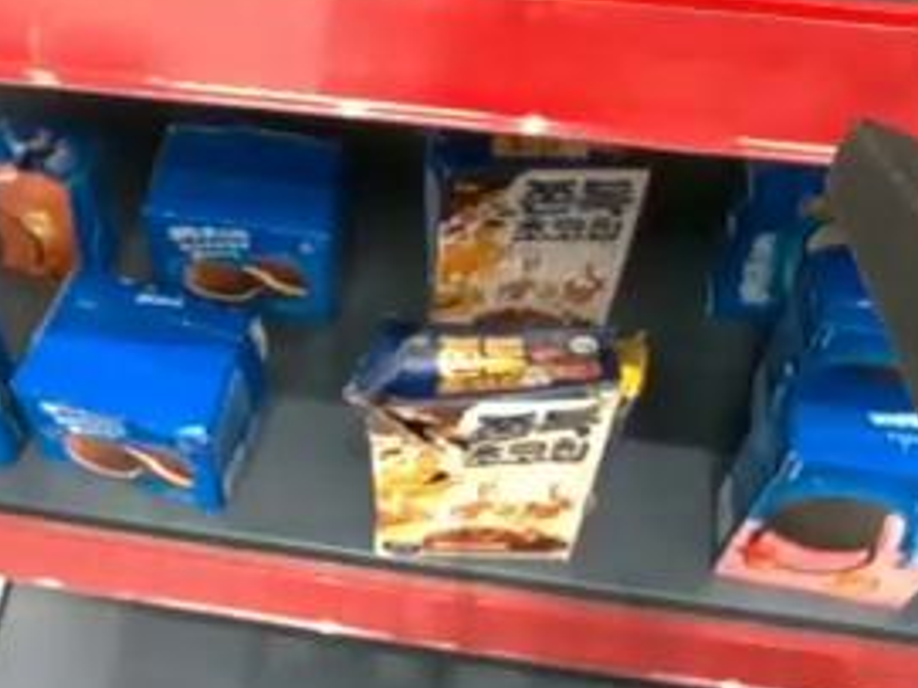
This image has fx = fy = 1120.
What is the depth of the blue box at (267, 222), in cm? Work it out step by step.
Actual span ≈ 10.3 cm
Endpoints: (146, 212), (338, 228)
Span in the image = √((338 - 146)² + (228 - 212)²) = 193 px
Depth = focal length · actual span / span in the image = 1120 · 10.3 / 193 = 59.8 cm
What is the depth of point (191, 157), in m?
0.609
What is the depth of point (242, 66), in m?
0.252
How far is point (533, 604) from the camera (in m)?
0.548
